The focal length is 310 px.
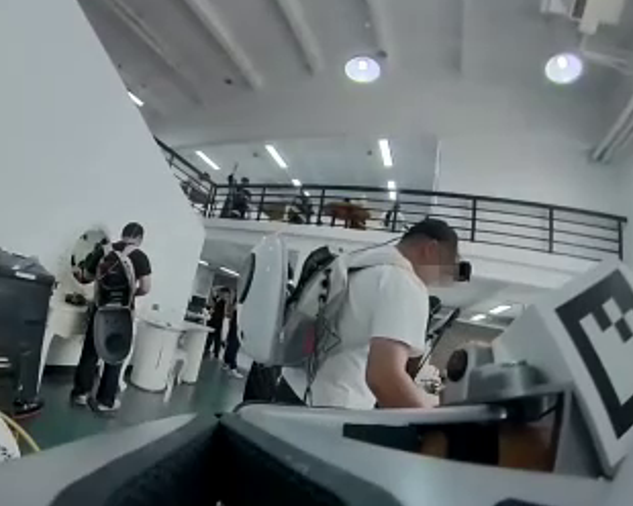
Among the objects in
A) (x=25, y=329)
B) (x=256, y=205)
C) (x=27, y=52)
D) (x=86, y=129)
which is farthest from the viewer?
(x=256, y=205)

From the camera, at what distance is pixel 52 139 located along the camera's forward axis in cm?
182.5

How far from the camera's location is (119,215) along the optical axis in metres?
2.627

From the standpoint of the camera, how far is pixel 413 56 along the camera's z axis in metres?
5.630

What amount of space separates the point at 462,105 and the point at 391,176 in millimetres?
2904

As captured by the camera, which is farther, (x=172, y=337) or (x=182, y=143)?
(x=182, y=143)

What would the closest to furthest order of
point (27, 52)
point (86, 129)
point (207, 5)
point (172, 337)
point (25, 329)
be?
1. point (25, 329)
2. point (27, 52)
3. point (86, 129)
4. point (172, 337)
5. point (207, 5)

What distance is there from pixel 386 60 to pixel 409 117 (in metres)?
1.196

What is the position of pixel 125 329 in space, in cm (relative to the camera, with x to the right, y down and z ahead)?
(-140.2, 58.9, 196.1)

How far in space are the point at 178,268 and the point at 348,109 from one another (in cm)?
494.5

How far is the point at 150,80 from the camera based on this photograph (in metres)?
6.347

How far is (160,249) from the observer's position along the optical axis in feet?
10.701

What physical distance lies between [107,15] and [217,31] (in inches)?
90.41

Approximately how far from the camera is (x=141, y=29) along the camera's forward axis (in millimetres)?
4752

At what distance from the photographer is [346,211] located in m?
6.180

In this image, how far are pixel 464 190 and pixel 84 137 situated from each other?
6.054m

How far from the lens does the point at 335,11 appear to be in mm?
4879

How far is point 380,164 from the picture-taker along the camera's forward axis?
806.6cm

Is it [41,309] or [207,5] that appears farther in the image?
[207,5]

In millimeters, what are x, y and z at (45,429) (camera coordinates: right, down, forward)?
(-1606, 1149, 1250)

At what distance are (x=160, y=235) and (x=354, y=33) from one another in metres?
5.141

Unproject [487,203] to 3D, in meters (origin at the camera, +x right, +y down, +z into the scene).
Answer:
(2.925, -0.839, 5.328)

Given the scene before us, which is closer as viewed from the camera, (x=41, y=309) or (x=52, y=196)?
(x=41, y=309)
